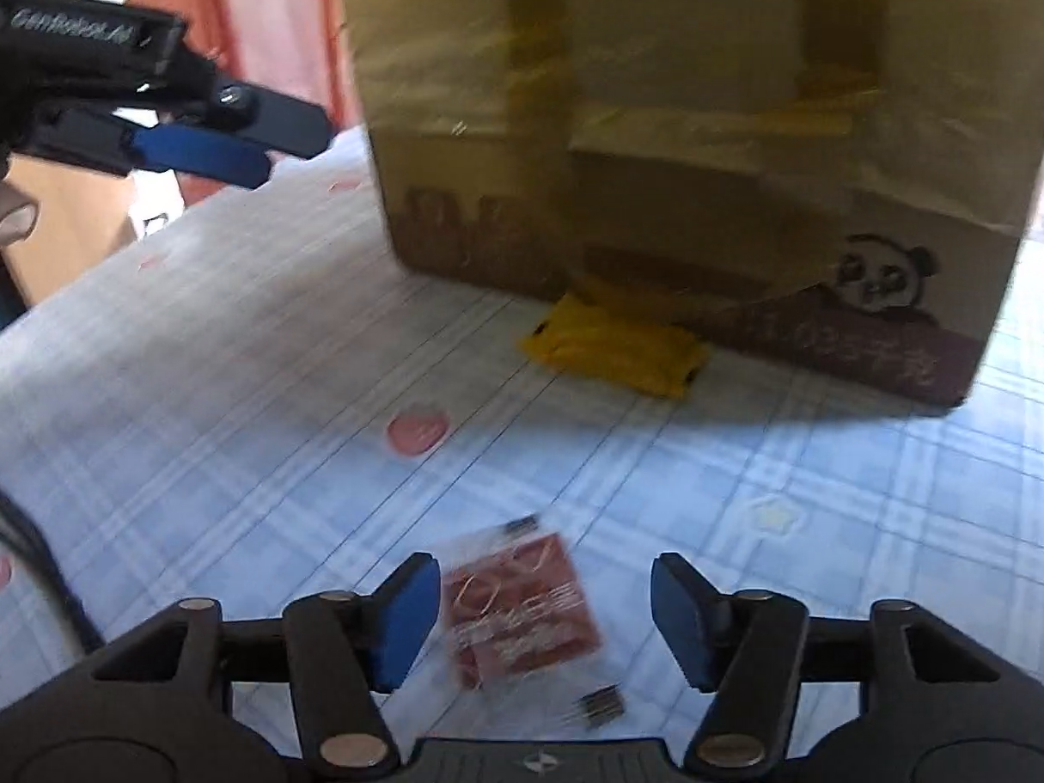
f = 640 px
To grasp the red snack seen at column 515, row 610, the gripper must open about 0.04 m.
The segment joining the red snack seen at column 515, row 610 and the blue plaid cloth seen at column 191, row 412 has a length of 0.19 m.
Checking the blue plaid cloth seen at column 191, row 412 against the brown cardboard box seen at column 740, row 90, the one with less depth is the brown cardboard box.
The depth of the red snack seen at column 515, row 610 is 0.18 m.
